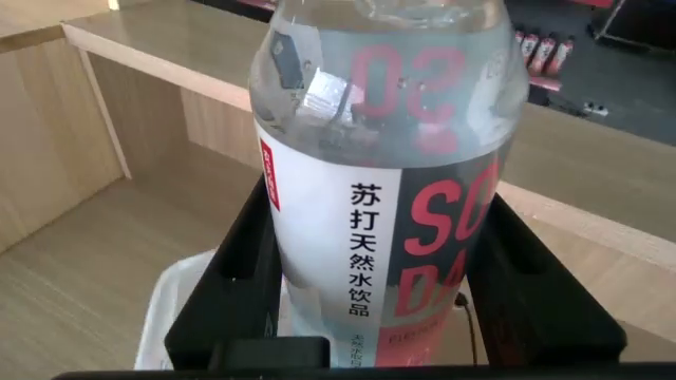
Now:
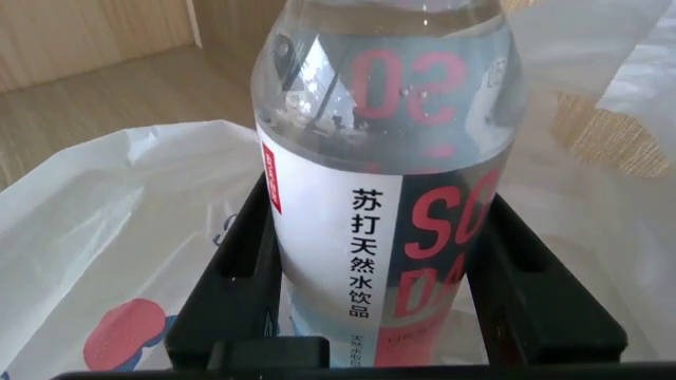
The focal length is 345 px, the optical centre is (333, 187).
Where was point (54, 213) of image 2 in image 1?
[117, 308]
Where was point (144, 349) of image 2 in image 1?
hidden
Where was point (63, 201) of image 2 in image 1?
[118, 301]
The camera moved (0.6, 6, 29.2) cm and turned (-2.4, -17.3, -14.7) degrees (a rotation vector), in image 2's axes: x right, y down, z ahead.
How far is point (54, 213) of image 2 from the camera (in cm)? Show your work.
In image 1: (117, 308)
Lens distortion: small
Without the rotation = (117, 308) rotated by (2.4, 17.3, 14.7) degrees = (225, 239)
Disparity in x = 225 - 54 = 171 px
Pixels from centre = 225 - 333 = -108 px
Depth = (focal length * move right - pixels from centre * move ahead) / disparity = (345 * 0.6 - (-108) * 29.2) / 171 = (207 - (-3153.6)) / 171 = 3360.6 / 171 = 19.7 cm
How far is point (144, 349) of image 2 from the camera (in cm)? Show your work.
In image 1: hidden, so can't triangulate
Depth ~ 15.2 cm
